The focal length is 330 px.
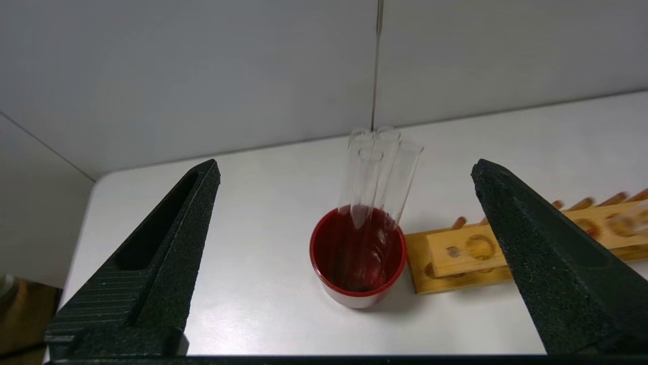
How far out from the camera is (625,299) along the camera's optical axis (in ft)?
0.212

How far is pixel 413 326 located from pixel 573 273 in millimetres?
288

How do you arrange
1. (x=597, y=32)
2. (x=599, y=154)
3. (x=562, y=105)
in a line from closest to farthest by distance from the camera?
1. (x=597, y=32)
2. (x=599, y=154)
3. (x=562, y=105)

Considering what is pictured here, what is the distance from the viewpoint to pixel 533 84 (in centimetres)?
41.4

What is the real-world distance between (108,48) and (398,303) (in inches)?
14.94

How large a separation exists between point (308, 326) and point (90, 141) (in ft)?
1.146

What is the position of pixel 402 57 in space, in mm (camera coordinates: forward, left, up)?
(355, -89, 133)

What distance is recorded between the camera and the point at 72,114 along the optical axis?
0.368 metres

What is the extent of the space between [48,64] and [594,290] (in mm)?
424

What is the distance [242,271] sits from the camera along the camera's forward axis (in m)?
0.372

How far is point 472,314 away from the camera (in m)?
0.328

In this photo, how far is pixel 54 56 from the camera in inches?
12.07

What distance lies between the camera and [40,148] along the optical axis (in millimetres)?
411

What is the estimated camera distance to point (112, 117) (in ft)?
1.245

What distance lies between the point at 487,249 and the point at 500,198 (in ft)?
0.644

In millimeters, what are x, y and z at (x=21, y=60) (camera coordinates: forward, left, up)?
(306, 283, 113)

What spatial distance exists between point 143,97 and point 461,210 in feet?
1.264

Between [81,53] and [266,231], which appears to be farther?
[266,231]

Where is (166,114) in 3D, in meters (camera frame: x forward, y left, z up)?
(0.384, 0.182, 0.078)

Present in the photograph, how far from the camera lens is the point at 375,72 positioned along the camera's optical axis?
368 millimetres

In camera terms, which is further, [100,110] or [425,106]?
[425,106]

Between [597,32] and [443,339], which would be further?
[597,32]

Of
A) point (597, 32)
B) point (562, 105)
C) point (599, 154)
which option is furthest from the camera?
point (562, 105)
